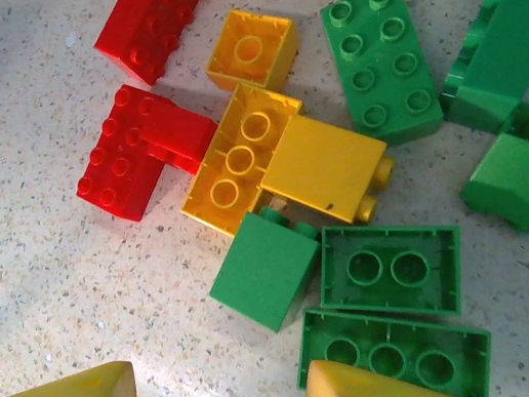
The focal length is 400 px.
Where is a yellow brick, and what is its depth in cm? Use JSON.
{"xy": [255, 51], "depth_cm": 18.2}
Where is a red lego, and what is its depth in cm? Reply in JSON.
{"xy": [150, 15], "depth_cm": 19.6}
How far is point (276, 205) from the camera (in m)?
0.187
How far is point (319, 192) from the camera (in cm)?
15.2
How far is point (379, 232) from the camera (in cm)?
15.3
